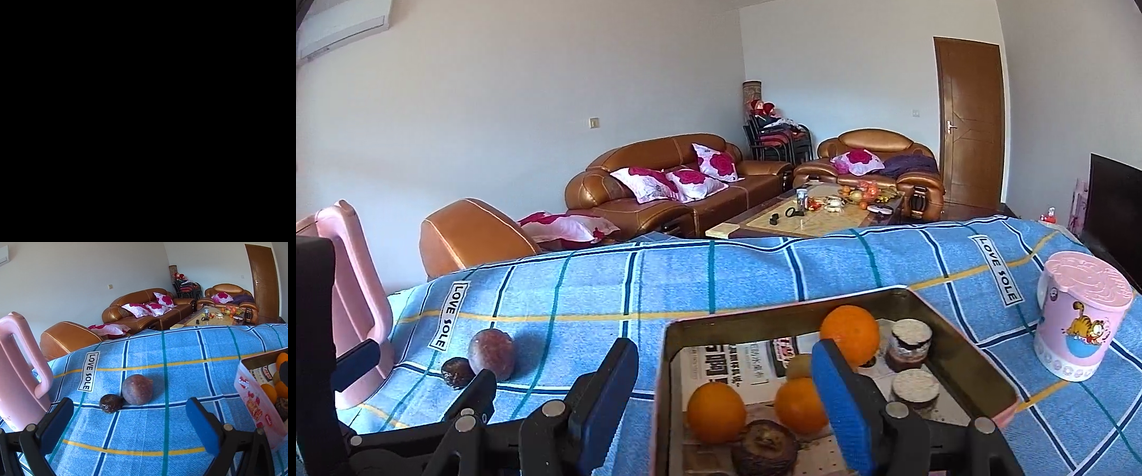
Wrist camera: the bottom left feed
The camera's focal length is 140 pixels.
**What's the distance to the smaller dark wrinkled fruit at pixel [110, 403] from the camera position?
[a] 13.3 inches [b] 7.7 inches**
b

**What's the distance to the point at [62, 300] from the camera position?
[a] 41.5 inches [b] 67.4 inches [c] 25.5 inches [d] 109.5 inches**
b

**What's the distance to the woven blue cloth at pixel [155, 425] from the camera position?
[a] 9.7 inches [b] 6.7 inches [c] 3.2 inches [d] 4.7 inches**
b

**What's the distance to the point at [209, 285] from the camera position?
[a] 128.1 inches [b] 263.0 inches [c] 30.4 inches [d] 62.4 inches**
a

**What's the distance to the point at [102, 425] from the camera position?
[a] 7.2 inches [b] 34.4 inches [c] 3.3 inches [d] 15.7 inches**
a

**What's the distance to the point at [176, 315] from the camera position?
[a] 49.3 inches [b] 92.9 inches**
b

